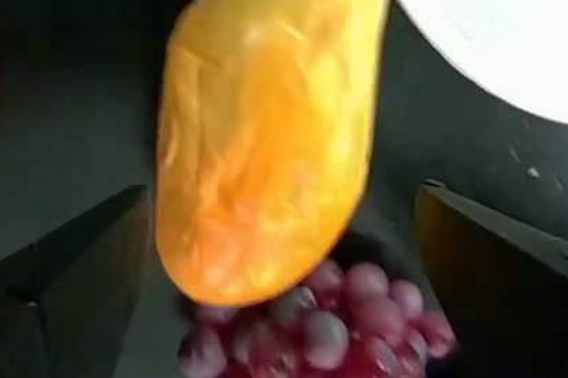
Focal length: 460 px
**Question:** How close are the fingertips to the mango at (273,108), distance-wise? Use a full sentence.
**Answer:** The distance separating the mango at (273,108) from the fingertips is 2.6 centimetres.

